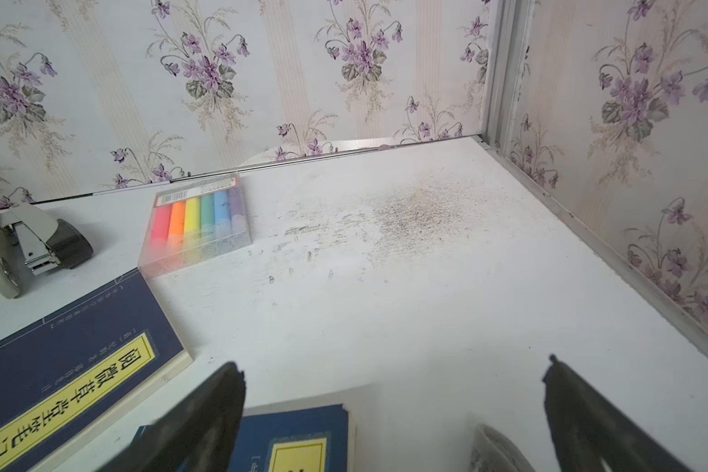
In which direction and by how much should the end effector translate sideways to align with the blue book at pixel (42, 390)? (in cm)
Answer: Left by 22.6 cm
You're trying to reach the grey cloth at pixel (499, 460). Move left or right?
Answer: Right
How much approach distance remains between the fingertips and the blue book at pixel (42, 390)? (in cm)
Answer: 6.3 cm
What's the approach-axis offset to the grey cloth at pixel (499, 460) from the fingertips? (in cm)
Answer: 2.4 cm
